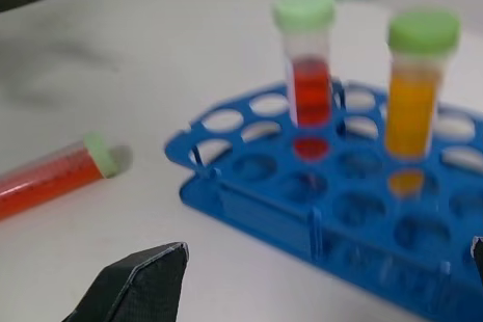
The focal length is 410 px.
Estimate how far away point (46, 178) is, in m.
0.300
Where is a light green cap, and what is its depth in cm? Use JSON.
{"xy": [306, 7], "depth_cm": 22.7}
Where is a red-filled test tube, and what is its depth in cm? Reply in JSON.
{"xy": [83, 163], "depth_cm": 31.3}
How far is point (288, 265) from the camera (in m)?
0.268
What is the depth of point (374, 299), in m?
0.244
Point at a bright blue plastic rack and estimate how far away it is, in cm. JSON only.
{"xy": [330, 210], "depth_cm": 22.0}
